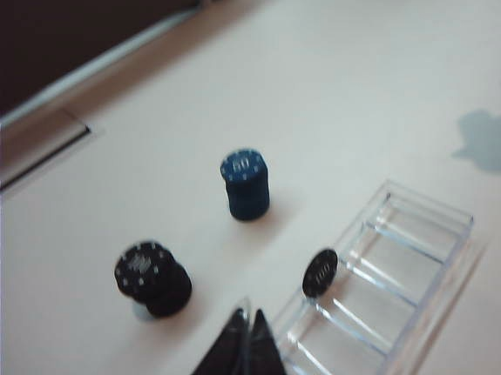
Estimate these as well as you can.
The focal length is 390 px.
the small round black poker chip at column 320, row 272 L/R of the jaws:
right
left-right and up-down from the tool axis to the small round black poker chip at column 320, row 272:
3.3 centimeters to the right; 12.9 centimeters down
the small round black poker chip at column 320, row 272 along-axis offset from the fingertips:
15.2 centimeters
